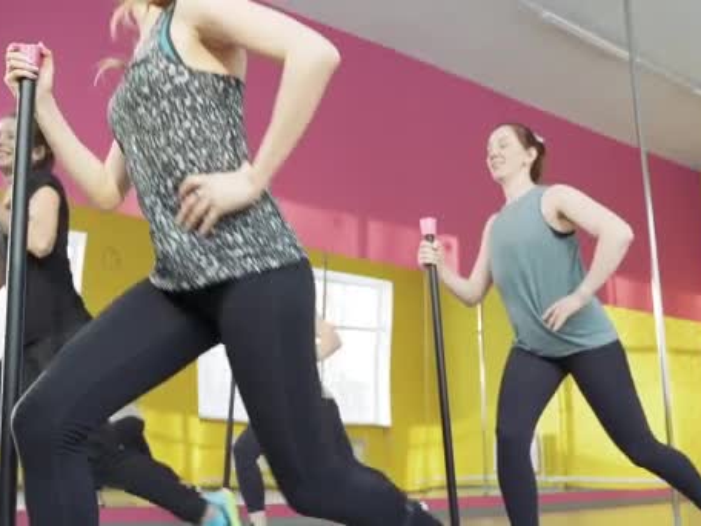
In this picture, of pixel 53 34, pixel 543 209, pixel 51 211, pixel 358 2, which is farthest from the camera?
pixel 358 2

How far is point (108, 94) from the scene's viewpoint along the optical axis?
403 cm

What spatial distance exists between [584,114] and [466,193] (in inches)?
54.3

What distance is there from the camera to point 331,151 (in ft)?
15.5

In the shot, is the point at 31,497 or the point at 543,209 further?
the point at 543,209

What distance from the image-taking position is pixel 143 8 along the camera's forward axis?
1.28 meters

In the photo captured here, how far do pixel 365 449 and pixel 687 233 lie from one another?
3860 mm

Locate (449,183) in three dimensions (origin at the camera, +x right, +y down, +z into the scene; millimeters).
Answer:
(636, -507, 5282)

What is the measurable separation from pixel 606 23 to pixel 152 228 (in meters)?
4.30

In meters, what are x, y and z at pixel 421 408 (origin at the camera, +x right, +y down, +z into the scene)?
(0.40, 0.82, 4.67)

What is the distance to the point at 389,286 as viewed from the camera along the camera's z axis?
4714 millimetres

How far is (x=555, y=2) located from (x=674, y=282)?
2.87m

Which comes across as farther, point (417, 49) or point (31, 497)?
point (417, 49)

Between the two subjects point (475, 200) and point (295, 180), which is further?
point (475, 200)

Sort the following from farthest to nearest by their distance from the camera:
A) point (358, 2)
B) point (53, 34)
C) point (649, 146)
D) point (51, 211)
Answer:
point (649, 146)
point (358, 2)
point (53, 34)
point (51, 211)

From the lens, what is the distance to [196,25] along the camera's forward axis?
1.12 meters

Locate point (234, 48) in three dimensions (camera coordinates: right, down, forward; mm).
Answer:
(-162, -301, 1172)

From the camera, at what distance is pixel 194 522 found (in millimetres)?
2008

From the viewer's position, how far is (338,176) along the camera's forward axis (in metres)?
4.73

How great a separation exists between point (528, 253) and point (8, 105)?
258 cm

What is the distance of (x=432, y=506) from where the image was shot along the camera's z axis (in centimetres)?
418

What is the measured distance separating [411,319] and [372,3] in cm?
181

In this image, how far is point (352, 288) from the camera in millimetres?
4561
